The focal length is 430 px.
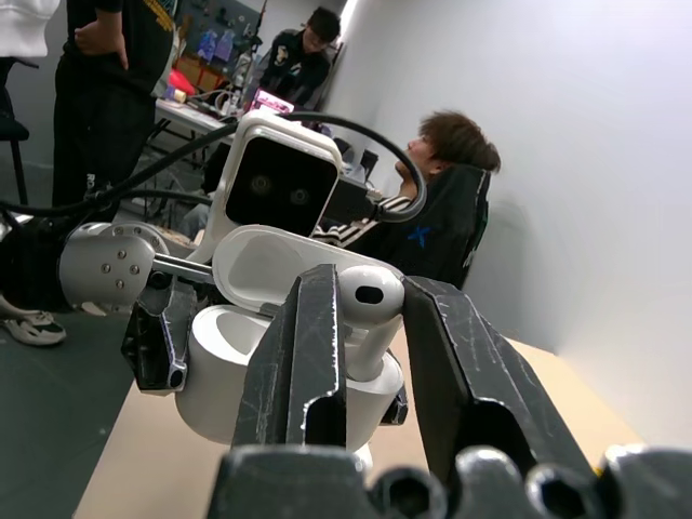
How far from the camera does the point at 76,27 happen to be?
46.72 inches

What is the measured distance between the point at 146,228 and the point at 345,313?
0.623 feet

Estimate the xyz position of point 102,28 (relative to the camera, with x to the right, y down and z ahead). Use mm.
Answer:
(-625, -600, 1122)

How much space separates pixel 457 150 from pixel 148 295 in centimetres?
116.0

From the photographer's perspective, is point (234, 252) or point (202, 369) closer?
point (202, 369)

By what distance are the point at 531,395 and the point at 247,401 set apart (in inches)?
1.59

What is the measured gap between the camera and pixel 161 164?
0.229 meters

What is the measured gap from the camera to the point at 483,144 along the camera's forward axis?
1.200 metres

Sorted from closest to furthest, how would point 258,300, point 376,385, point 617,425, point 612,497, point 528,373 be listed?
point 612,497 → point 528,373 → point 376,385 → point 258,300 → point 617,425

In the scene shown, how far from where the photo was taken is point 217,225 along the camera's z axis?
184 mm

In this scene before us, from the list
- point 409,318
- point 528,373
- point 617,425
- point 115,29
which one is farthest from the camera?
point 115,29

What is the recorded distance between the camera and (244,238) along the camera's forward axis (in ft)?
0.505

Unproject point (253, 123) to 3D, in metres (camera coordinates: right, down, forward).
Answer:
(-0.034, -0.052, 0.169)

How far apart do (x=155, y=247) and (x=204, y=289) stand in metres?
0.100

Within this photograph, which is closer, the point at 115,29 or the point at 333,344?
the point at 333,344

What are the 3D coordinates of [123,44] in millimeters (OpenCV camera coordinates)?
(-590, -579, 1166)

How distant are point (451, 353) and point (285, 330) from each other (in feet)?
0.088

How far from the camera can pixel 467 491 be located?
0.044 metres

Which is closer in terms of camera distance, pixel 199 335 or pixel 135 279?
pixel 199 335

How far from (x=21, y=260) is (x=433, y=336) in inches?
10.71

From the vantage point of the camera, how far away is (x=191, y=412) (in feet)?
0.420

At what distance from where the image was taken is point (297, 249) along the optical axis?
0.160 meters

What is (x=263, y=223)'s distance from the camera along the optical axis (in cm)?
18.2
